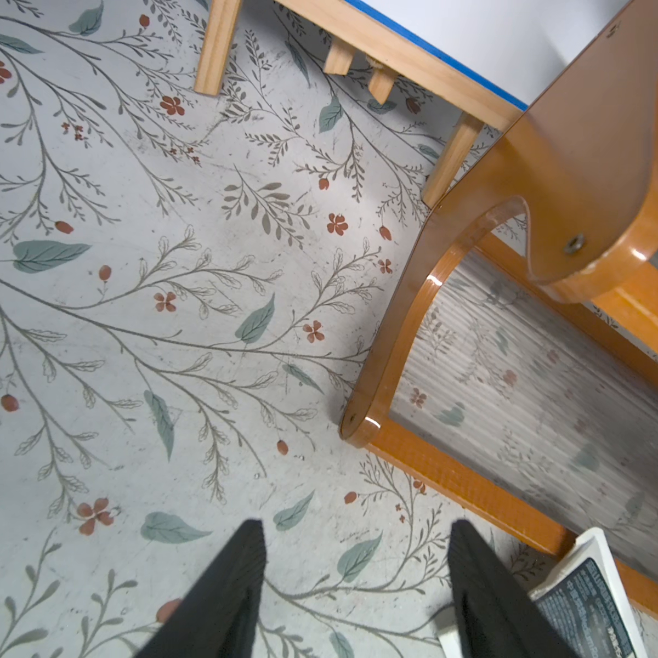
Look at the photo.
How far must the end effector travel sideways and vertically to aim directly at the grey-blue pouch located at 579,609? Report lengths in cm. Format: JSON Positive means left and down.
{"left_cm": -13.2, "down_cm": 14.5}
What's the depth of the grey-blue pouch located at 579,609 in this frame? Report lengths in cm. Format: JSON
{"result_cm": 21.4}
